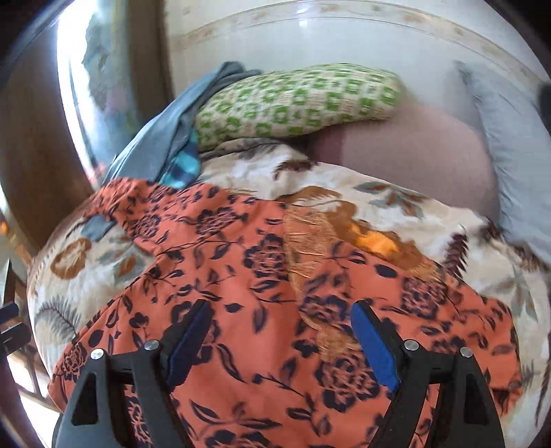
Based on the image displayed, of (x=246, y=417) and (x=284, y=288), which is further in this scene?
(x=284, y=288)

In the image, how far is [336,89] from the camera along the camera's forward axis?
1.186ft

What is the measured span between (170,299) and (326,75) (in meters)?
0.534

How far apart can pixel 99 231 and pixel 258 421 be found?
434 mm

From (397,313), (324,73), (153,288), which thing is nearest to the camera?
(397,313)

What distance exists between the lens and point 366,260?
0.779 feet

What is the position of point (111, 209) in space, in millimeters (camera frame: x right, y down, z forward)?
(-350, -70, 334)

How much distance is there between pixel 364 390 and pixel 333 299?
0.330 ft

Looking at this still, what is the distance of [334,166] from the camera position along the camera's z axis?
445mm

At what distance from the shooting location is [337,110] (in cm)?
39.6

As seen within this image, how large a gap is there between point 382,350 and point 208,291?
19.7cm

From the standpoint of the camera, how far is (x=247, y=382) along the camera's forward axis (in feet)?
0.519

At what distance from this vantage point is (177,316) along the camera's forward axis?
0.668ft

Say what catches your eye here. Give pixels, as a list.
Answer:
- gold lace neckline (310, 237)

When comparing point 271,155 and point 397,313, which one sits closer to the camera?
point 397,313

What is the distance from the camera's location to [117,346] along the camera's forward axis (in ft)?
0.522

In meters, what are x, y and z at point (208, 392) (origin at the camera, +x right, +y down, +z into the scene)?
(-0.063, 0.131, 0.144)

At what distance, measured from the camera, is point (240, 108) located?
0.437 m
